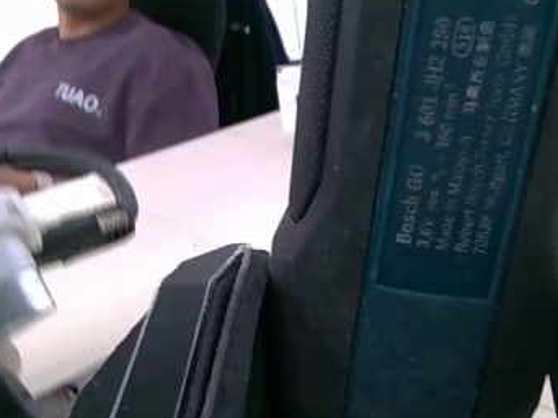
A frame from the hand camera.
Q1. Point (516, 356) — depth? Answer in a sentence.
A1. I'd say 7.1 cm.

Q2. How much distance separates the camera from point (451, 43)? Tell me briefly.
A2. About 6.0 cm from the camera.

Q3. Guess how far point (206, 369) is from the lens. Tell me briefly.
A3. Somewhere near 6.4 cm.

